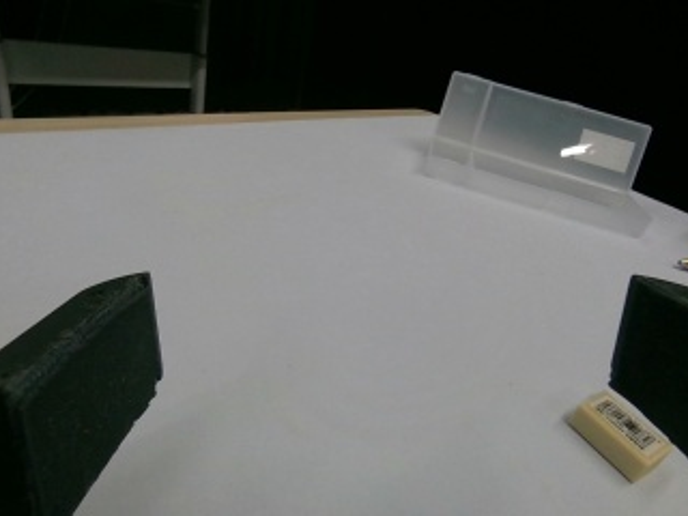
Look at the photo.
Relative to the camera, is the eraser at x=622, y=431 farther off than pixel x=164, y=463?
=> yes
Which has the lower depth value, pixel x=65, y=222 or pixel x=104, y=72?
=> pixel x=65, y=222
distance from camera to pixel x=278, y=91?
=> roughly 199.6 centimeters
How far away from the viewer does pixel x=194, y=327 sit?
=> roughly 20.9 centimeters
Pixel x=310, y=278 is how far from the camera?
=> roughly 26.0 centimeters
